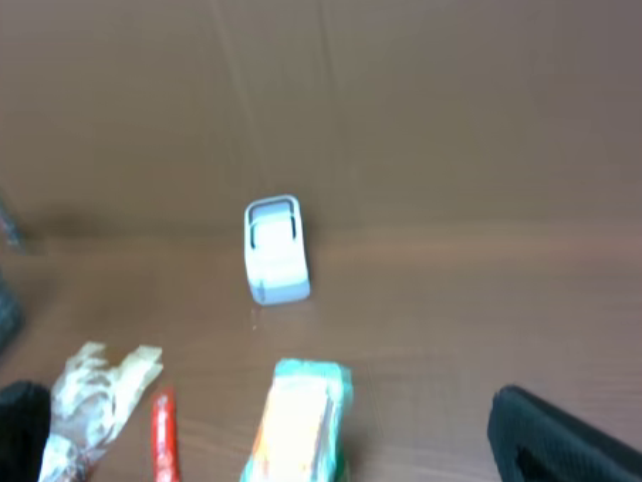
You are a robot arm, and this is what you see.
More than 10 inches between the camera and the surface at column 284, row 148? yes
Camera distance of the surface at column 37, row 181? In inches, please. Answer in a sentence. In camera coordinates, the surface at column 37, row 181 has a depth of 35.4 inches.
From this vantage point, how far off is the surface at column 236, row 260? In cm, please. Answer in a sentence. The estimated depth of the surface at column 236, row 260 from the camera is 78.0 centimeters.
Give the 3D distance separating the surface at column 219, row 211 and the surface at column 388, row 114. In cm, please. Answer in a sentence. The surface at column 219, row 211 and the surface at column 388, row 114 are 36.0 centimeters apart.
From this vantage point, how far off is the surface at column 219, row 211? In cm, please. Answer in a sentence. The z-distance from the camera to the surface at column 219, row 211 is 83.7 centimeters.
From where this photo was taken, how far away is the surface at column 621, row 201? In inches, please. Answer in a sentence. From the viewpoint of this photo, the surface at column 621, row 201 is 25.9 inches away.
